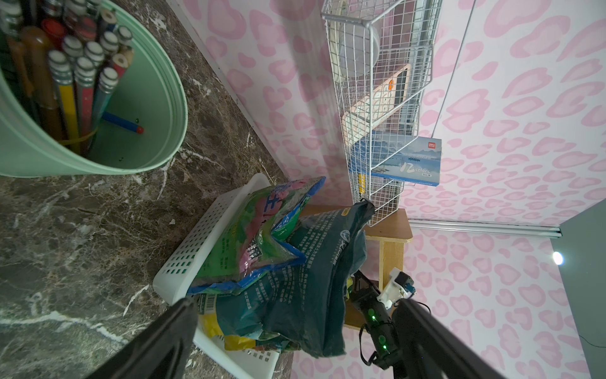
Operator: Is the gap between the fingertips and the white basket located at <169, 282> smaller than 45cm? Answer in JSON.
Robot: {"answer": true}
